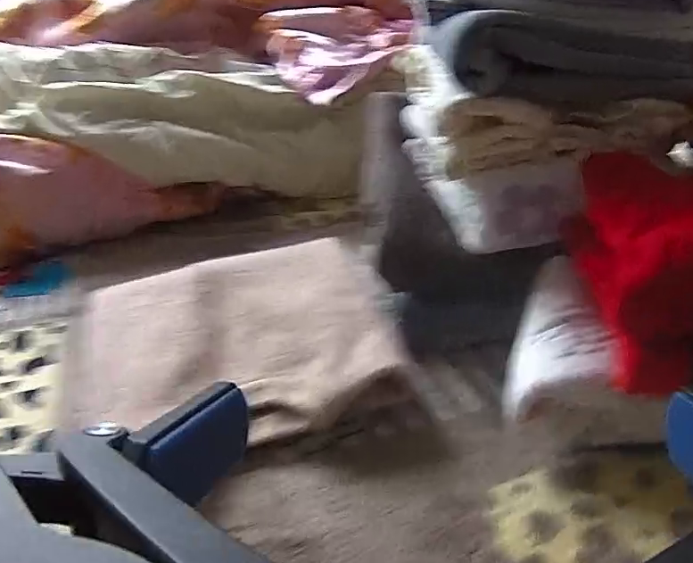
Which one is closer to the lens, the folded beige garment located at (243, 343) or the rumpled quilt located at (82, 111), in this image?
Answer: The folded beige garment.
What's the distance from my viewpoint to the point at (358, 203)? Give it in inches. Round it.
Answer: Around 32 inches.
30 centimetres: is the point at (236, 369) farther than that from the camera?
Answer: Yes.
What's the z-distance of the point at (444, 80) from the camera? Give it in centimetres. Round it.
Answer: Around 49 centimetres.
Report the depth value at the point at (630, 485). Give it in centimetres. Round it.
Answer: Around 39 centimetres.
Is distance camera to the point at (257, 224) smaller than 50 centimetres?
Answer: No.
